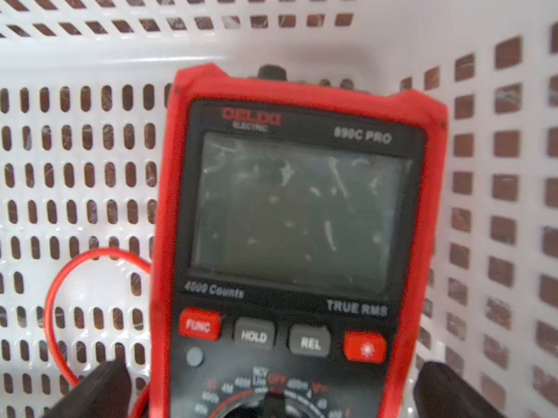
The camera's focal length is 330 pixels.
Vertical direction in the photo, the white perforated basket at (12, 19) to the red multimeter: down.
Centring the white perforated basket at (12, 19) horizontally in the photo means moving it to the right.
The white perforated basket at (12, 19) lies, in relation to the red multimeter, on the left side of it in the image.
